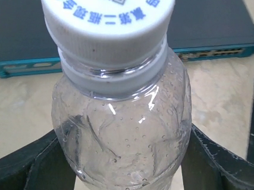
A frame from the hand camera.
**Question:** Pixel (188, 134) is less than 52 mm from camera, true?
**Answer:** Nope

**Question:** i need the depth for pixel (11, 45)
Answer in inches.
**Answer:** 14.4 in or so.

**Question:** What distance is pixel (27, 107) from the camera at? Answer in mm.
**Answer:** Close to 382 mm.

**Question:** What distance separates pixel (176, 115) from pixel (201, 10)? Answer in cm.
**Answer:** My estimate is 40.7 cm.

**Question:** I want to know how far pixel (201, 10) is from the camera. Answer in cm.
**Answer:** 44.9 cm, roughly.

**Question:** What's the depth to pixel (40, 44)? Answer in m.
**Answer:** Roughly 0.375 m from the viewpoint.

